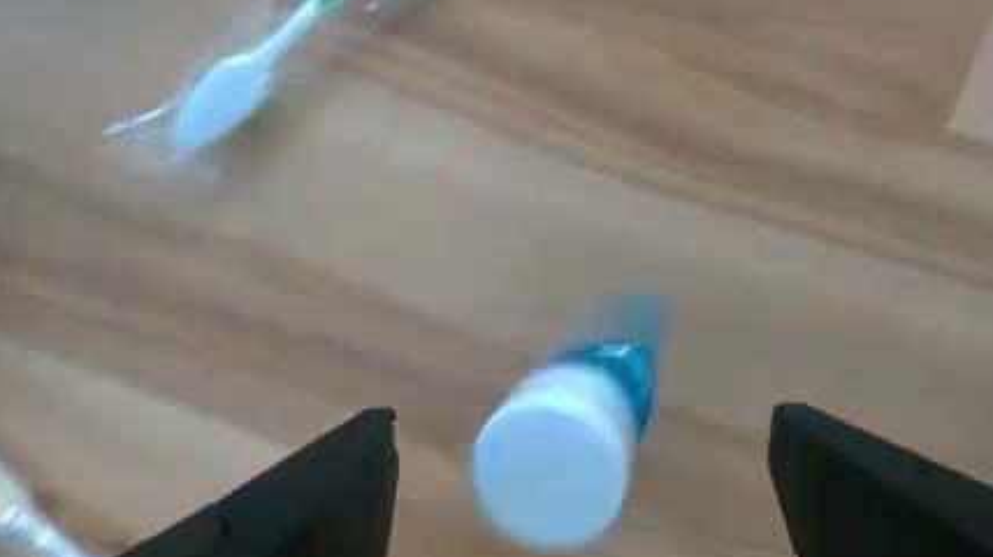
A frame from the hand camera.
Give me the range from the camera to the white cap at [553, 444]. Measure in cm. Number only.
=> 11.1
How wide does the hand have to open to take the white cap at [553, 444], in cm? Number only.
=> 2.3
